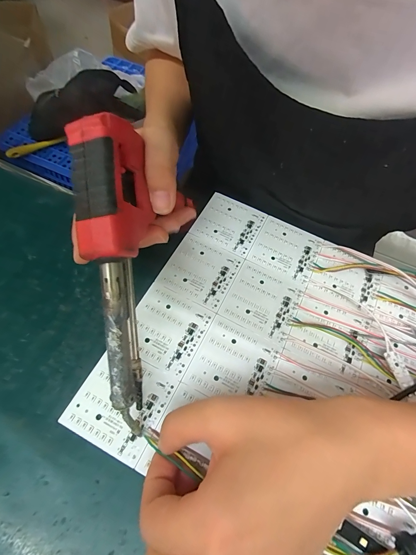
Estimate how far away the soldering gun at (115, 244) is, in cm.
17.2
